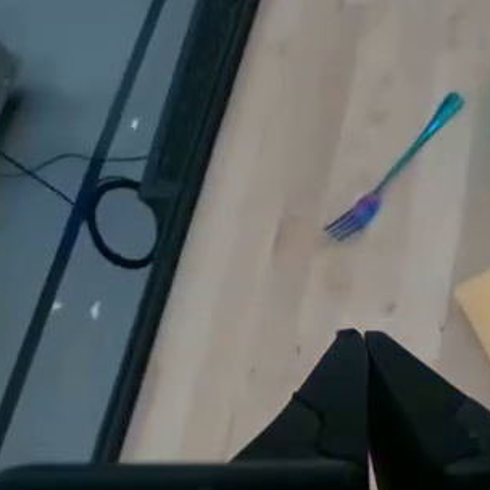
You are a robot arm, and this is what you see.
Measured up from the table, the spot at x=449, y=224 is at 0.0 cm.
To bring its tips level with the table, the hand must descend 35.7 cm.
